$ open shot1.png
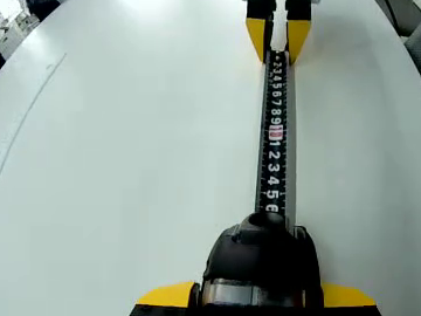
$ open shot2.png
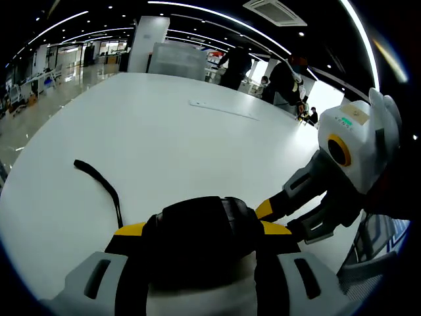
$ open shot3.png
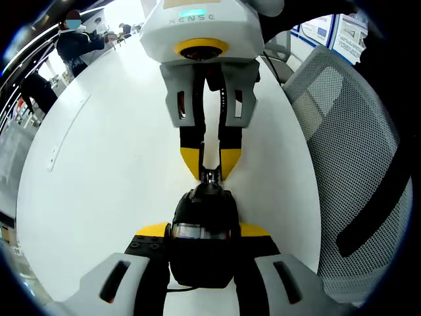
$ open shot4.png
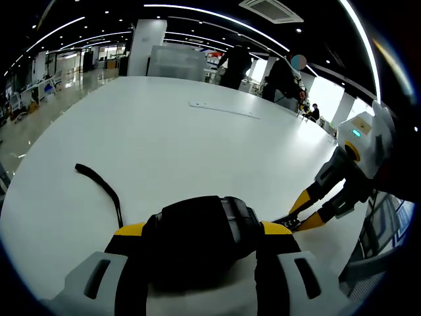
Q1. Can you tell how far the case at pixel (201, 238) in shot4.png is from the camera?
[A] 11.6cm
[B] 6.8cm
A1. B

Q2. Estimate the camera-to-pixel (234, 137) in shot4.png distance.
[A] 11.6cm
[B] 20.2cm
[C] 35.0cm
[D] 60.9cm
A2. C

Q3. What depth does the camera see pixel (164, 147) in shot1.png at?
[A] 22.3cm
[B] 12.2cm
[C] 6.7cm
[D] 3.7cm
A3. A

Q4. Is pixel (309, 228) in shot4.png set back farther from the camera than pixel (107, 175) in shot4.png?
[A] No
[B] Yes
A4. A

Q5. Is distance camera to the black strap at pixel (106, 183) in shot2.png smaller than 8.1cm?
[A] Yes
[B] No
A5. B

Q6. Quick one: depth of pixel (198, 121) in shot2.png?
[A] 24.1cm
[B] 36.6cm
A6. B

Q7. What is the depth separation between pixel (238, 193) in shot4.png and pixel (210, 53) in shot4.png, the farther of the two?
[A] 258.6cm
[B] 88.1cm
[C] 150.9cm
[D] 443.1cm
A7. D

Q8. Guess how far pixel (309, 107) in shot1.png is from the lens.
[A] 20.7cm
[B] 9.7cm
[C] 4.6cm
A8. A

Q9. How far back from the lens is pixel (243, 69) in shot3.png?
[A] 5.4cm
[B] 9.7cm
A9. B

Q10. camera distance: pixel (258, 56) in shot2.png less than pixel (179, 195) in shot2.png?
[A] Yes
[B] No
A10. B

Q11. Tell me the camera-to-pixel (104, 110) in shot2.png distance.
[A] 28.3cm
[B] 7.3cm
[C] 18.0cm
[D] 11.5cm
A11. A

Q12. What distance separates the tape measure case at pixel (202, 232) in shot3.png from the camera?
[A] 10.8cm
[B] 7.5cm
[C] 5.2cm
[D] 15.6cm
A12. B

